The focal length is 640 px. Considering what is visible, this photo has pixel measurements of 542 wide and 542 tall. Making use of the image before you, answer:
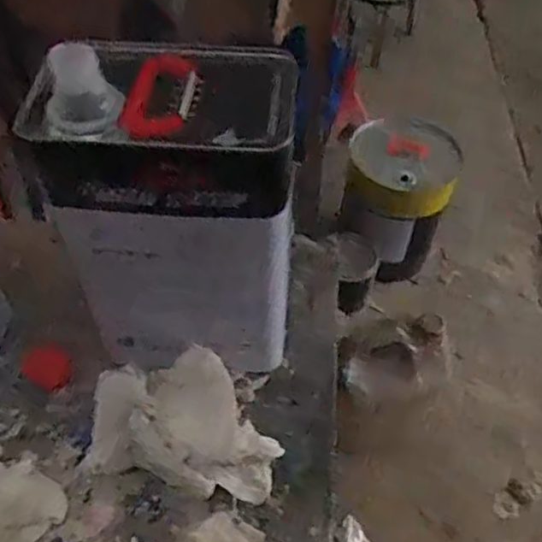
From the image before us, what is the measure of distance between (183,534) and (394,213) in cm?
111.8

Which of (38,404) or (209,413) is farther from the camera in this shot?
(38,404)

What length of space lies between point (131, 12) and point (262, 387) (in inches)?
21.79

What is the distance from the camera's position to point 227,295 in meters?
0.529

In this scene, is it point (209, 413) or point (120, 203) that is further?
point (209, 413)

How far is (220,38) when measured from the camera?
0.861 metres

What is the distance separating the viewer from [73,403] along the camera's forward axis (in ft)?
1.802

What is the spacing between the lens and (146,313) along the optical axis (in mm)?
534

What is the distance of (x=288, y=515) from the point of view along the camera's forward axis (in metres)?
0.492

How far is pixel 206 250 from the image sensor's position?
0.511m

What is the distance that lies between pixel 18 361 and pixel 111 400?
4.28 inches

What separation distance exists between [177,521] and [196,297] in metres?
0.176

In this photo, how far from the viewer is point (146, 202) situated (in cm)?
41.7

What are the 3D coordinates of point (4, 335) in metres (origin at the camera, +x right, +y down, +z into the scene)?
(-0.243, 0.059, 0.581)

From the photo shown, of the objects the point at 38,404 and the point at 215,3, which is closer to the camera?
the point at 38,404

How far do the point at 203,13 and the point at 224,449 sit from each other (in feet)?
1.959

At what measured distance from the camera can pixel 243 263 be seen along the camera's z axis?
1.692 ft

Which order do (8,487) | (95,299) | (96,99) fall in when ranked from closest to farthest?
(96,99), (8,487), (95,299)

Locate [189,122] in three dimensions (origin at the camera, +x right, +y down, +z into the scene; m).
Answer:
(-0.052, -0.093, 0.405)

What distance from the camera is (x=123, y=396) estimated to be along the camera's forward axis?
0.526 meters

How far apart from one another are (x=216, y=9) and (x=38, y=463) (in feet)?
1.970

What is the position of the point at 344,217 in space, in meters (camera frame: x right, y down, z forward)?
(0.174, -0.127, 1.524)

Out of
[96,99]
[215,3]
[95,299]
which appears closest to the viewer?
[96,99]
